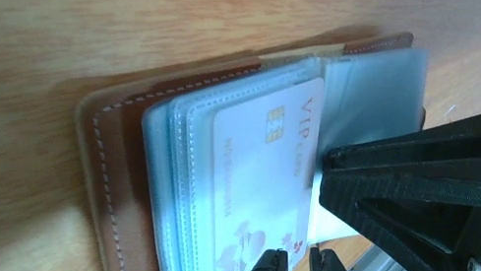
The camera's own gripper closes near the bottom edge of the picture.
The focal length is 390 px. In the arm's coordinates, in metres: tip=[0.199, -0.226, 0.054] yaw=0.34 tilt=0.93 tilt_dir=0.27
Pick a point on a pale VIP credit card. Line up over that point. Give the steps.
Pale VIP credit card: at (265, 185)
Spot straight below the gripper: (207, 213)
Error right in the picture ≈ 0.025 m
Error up in the picture ≈ -0.005 m (measured parallel to the ground, though from here the point appears above the landing spot)
Picture right, in the arm's axes = (cos(yaw), sin(yaw)) = (cos(0.34), sin(0.34)) = (0.943, 0.333)
Picture up, in the arm's axes = (-sin(yaw), cos(yaw)) = (-0.333, 0.943)
Move = error right * picture right + error up * picture up = 0.025 * (0.943, 0.333) + (-0.005) * (-0.333, 0.943) = (0.025, 0.004) m
Goal = tip + move = (0.199, -0.226) + (0.025, 0.004) = (0.224, -0.222) m
Length of the move = sqrt(0.025^2 + 0.004^2) = 0.025 m
Lined up to begin with (within 0.02 m)? 0.025 >= 0.02, so no
